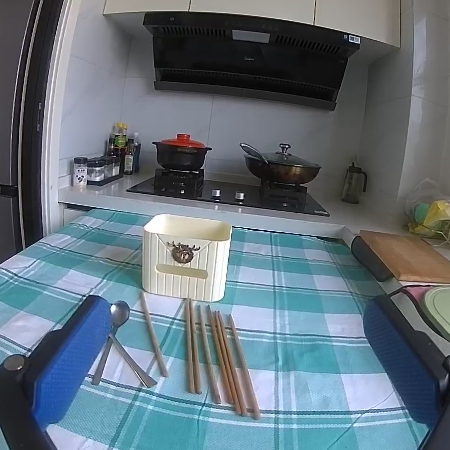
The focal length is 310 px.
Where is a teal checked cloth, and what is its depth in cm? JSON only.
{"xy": [334, 436], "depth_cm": 27.2}
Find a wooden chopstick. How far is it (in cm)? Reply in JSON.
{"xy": [248, 381], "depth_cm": 36.4}
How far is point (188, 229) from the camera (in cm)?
64.7
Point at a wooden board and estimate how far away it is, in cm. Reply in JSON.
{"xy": [409, 256], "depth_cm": 67.5}
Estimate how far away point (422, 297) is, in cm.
49.1
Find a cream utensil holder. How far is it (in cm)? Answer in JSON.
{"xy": [185, 251], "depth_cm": 53.1}
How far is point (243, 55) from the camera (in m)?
1.247
